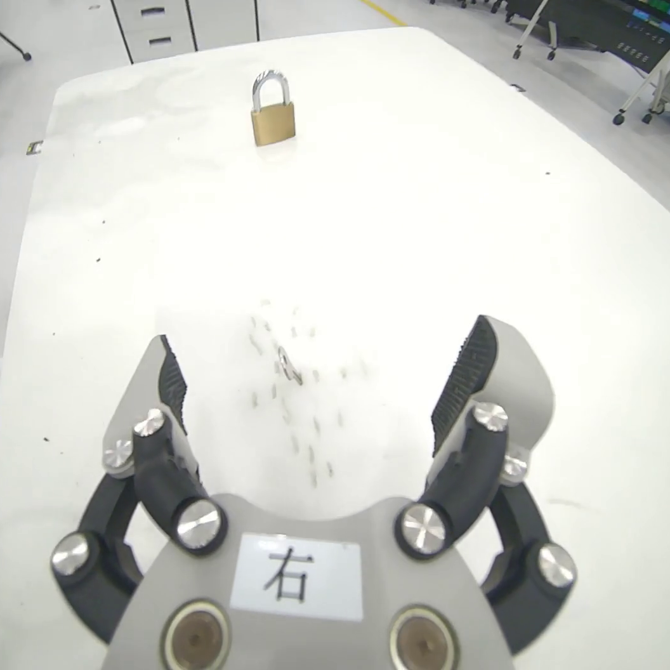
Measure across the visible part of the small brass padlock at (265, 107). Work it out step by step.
Physical span ≈ 4.3 cm
Edge pixels: (251, 110), (292, 103)
Span in pixels = √((292 − 251)² + (110 − 103)²) = 42 px
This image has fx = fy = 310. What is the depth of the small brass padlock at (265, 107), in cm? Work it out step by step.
Depth = focal length × physical span ÷ span in pixels = 310 × 4.3 ÷ 42 = 31.7 cm
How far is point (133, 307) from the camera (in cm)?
22.2
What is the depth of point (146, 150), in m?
0.329
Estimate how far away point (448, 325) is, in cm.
20.9
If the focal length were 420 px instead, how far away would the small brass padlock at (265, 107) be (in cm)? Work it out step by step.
Depth = focal length × physical span ÷ span in pixels = 420 × 4.3 ÷ 42 = 43.0 cm
